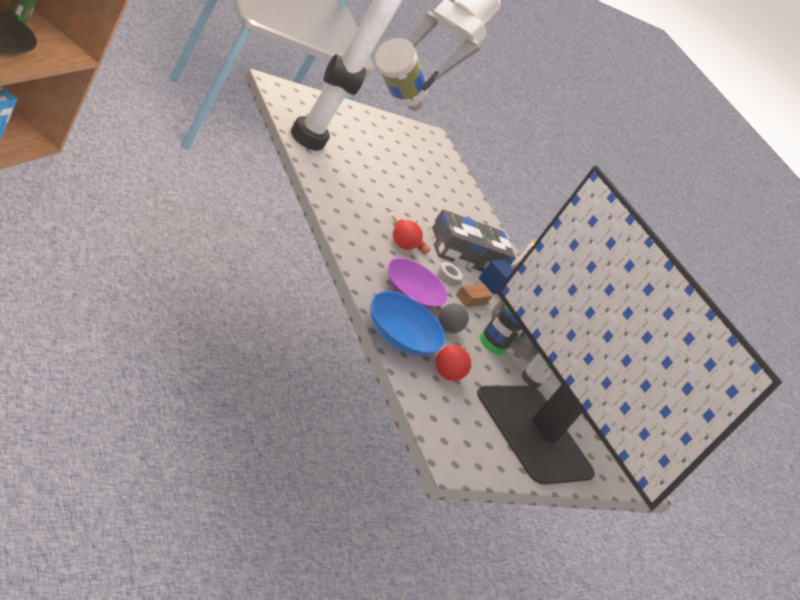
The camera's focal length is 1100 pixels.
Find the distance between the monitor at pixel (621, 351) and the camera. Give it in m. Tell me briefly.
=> About 1.84 m.
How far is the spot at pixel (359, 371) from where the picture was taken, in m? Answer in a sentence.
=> It's 2.92 m away.
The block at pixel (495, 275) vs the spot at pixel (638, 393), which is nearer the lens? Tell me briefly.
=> The spot at pixel (638, 393), by the look of it.
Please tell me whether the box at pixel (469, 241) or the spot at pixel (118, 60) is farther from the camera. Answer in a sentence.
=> I'd go with the spot at pixel (118, 60).
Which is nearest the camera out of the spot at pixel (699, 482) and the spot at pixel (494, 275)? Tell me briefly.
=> Looks like the spot at pixel (494, 275).
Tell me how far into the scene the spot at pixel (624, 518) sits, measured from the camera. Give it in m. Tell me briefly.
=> Around 3.06 m.
